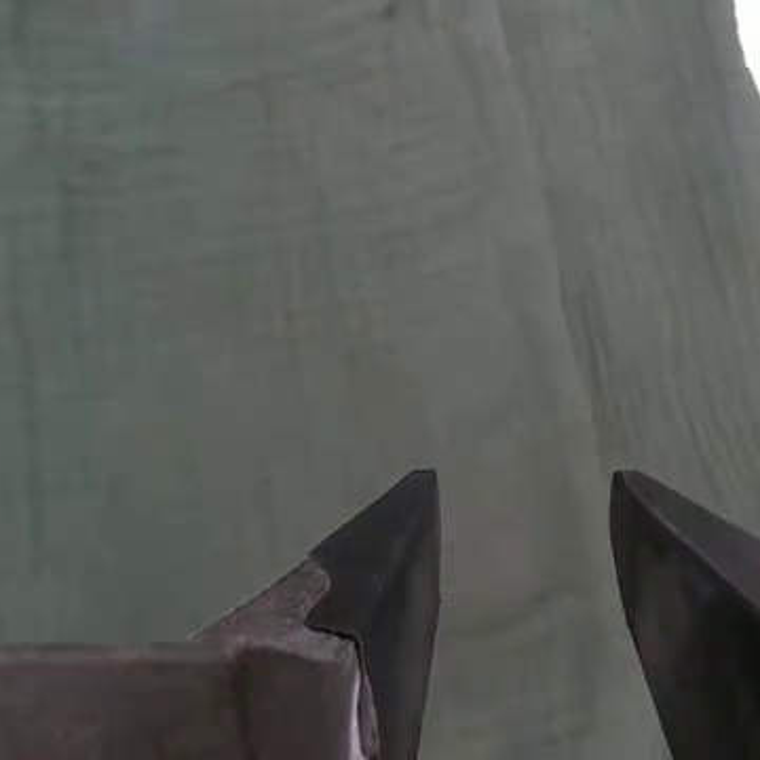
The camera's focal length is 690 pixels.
how far do I still have to push forward to be even with the green cloth located at [307, 275]
a: 5.4 cm b: 3.5 cm c: 8.5 cm d: 13.4 cm
c
How much should the claw move across and up or down to aim at the green cloth located at [307, 275]?
a: 5.2 cm to the right and 2.1 cm down b: 5.2 cm to the left and 2.1 cm up c: 5.2 cm to the left and 2.1 cm down d: 5.2 cm to the right and 2.1 cm up
b
